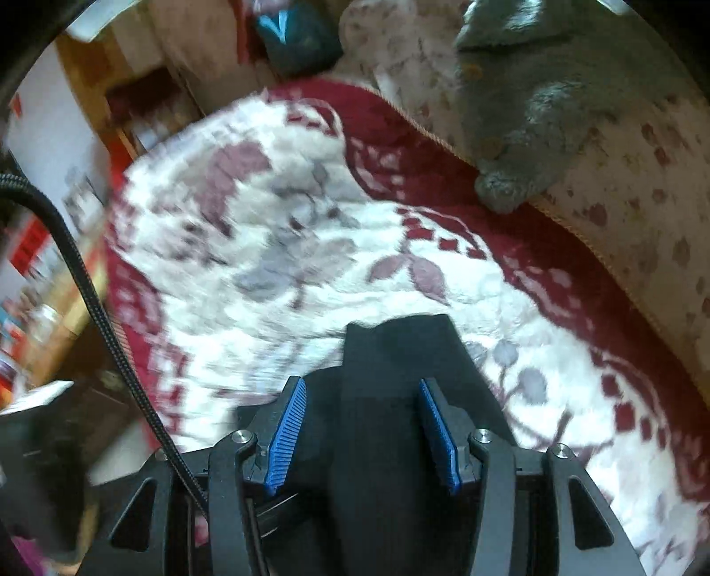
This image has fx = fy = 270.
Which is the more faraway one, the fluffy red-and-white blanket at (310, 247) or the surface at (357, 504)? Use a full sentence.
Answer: Between the fluffy red-and-white blanket at (310, 247) and the surface at (357, 504), the greater distance from the camera belongs to the fluffy red-and-white blanket at (310, 247).
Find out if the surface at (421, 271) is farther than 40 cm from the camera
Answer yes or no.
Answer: No.
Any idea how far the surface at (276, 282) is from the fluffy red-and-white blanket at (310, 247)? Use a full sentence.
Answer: Taking depth into account, the surface at (276, 282) and the fluffy red-and-white blanket at (310, 247) are 5.8 cm apart.
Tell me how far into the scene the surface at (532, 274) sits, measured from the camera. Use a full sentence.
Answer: The camera's distance to the surface at (532, 274) comes out to 20.9 cm.
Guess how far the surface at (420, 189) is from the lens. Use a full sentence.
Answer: Measured from the camera, the surface at (420, 189) is 30.7 cm away.
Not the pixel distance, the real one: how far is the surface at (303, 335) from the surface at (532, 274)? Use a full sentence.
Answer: Measured point to point, the surface at (303, 335) and the surface at (532, 274) are 20.5 cm apart.
